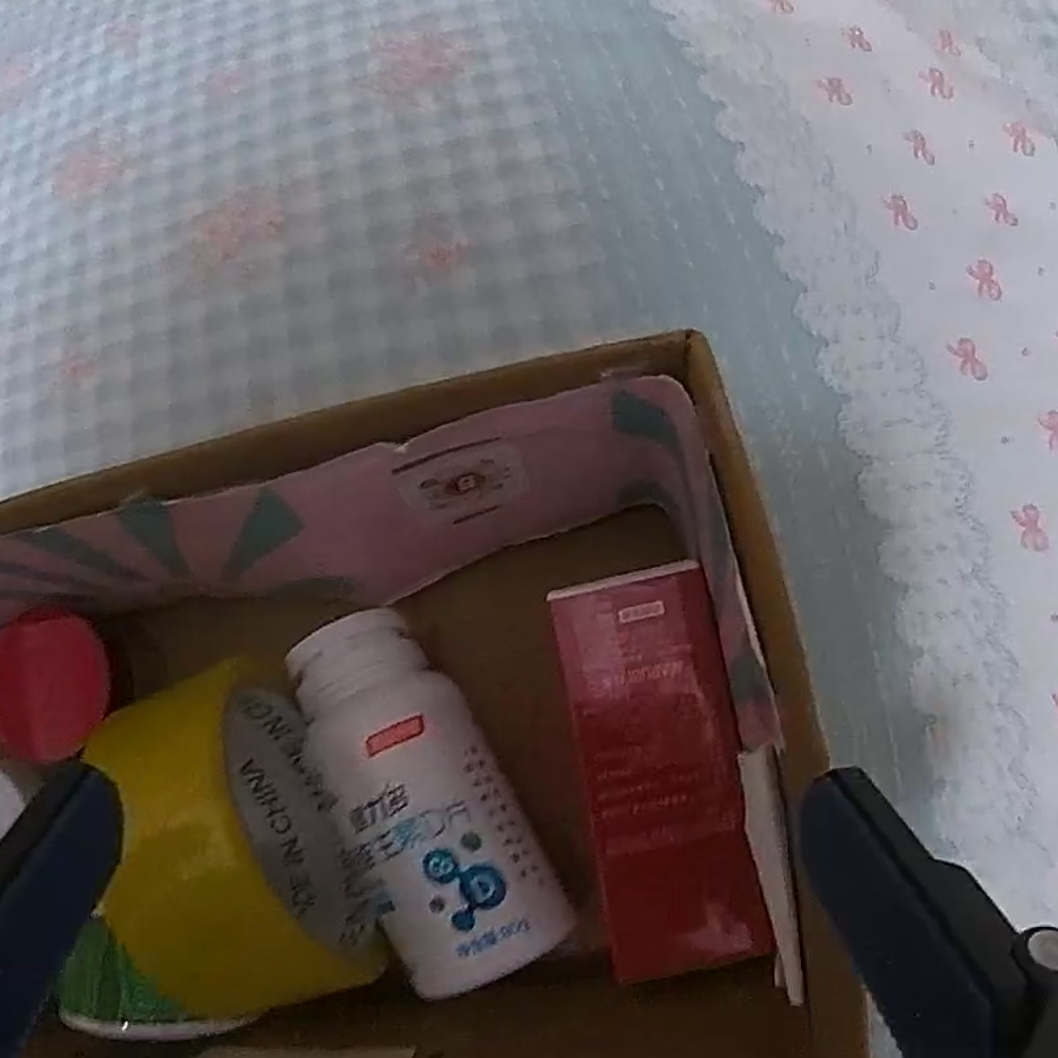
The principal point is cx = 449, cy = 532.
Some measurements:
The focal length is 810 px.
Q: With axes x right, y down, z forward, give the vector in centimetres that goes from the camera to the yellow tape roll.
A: [-5.5, 7.1, 16.0]
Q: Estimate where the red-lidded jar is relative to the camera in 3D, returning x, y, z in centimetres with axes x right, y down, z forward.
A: [-13.0, 4.7, 23.1]
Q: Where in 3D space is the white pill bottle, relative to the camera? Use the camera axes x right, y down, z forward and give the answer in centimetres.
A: [-0.7, 6.8, 19.3]
